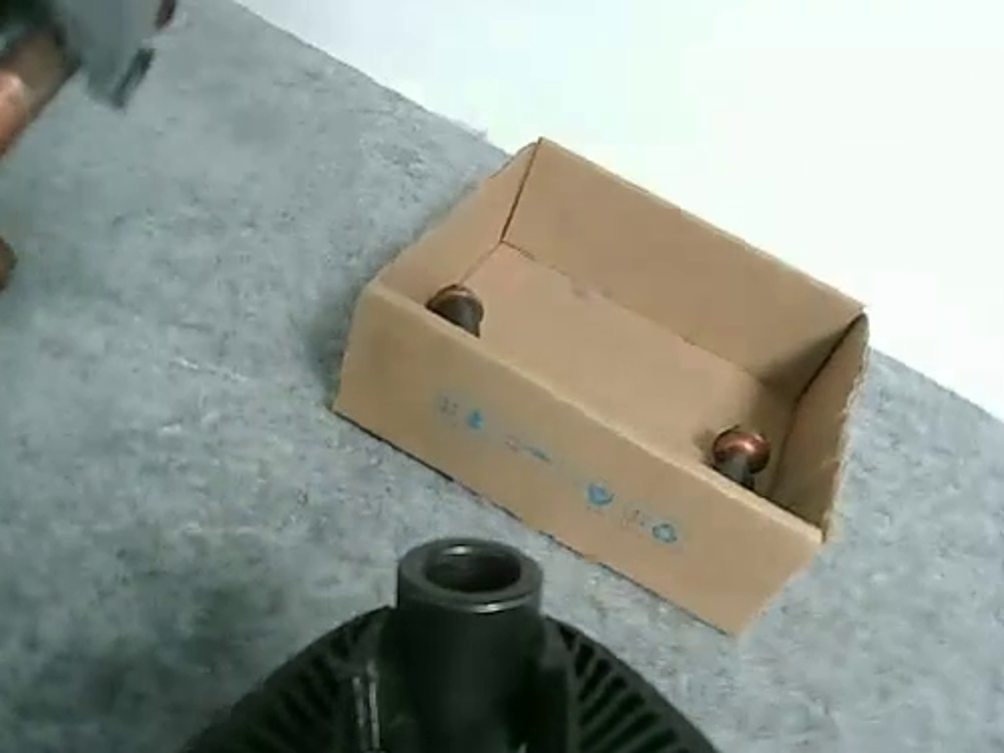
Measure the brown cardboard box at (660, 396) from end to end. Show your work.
Physical size ~ 15.7 cm
Edges: (400, 256), (835, 490)
Size in the image = sqrt((835 - 400)**2 + (490 - 256)**2) = 494 px
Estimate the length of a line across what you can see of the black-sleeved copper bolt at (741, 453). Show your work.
Physical size ~ 2.0 cm
Edges: (715, 439), (764, 467)
Size in the image = sqrt((764 - 715)**2 + (467 - 439)**2) = 56 px
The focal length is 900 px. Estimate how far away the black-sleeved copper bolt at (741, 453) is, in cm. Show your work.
Depth = focal length * physical size / size in the image = 900 * 2.0 / 56 = 32.1 cm
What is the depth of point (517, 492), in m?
0.28
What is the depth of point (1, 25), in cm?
15.2
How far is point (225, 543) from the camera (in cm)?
24.7
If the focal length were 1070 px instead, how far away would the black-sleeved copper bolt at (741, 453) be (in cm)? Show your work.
Depth = focal length * physical size / size in the image = 1070 * 2.0 / 56 = 38.2 cm
